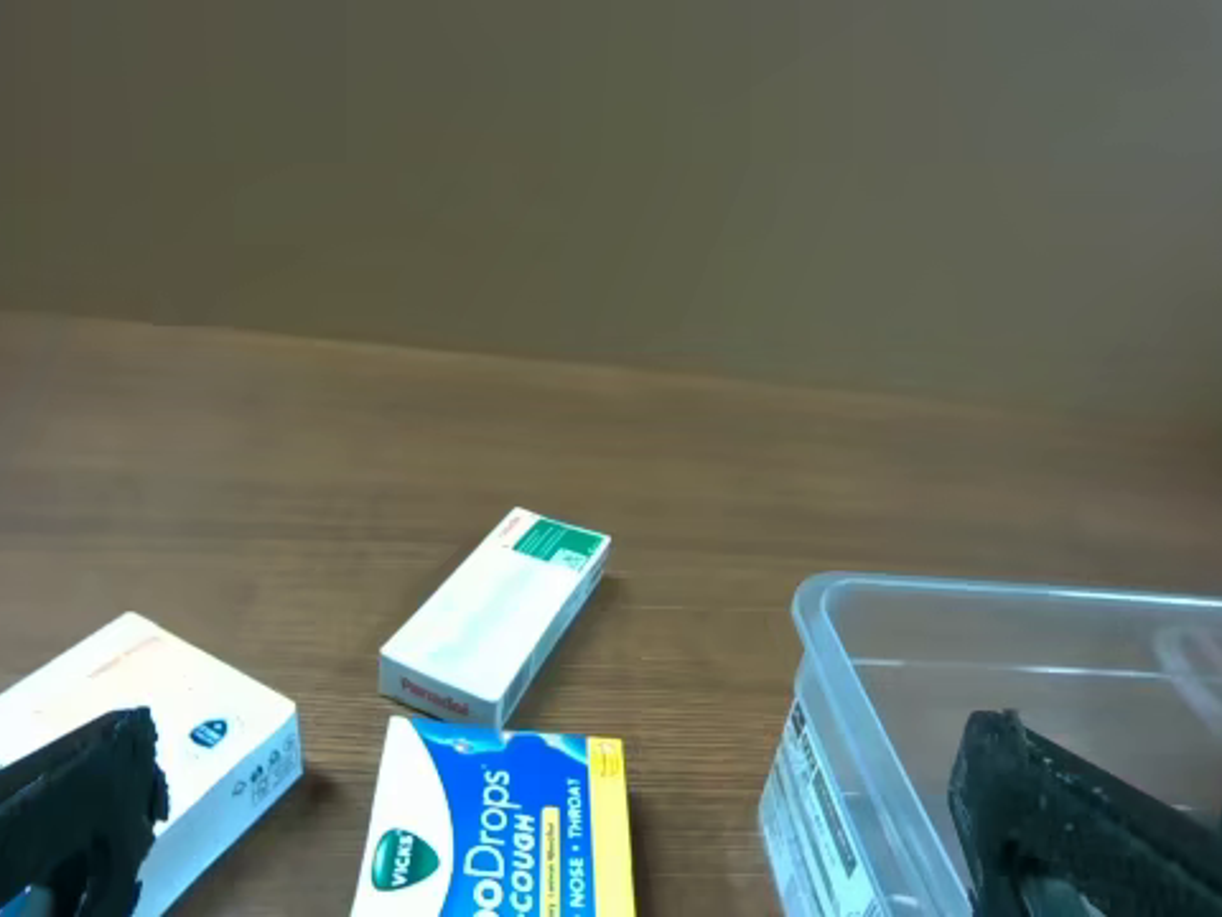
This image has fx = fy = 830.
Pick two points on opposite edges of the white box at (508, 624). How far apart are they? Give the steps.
Real size ~ 5.2 cm
Edge pixels: (446, 582), (549, 651)
Size in the image = sqrt((549 - 446)**2 + (651 - 582)**2) = 124 px
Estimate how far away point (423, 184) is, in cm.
55.0
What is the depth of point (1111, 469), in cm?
59.1
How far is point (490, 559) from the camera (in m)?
0.359
